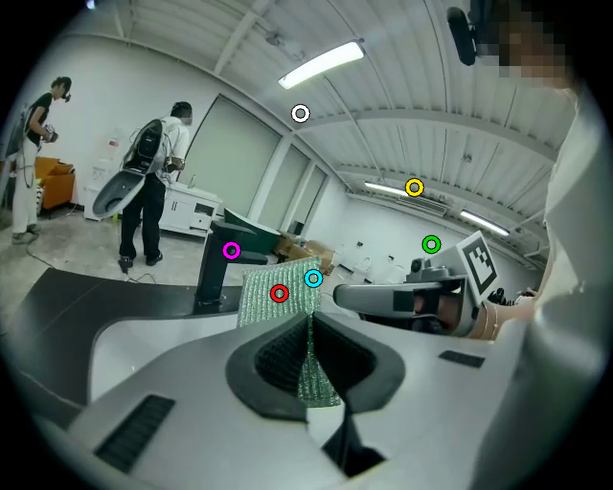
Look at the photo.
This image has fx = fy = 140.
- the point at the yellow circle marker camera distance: 284 cm
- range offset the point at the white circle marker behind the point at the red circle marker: 205 cm
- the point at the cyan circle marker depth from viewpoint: 13 cm
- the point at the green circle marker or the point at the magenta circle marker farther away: The point at the green circle marker
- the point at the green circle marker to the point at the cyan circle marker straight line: 441 cm
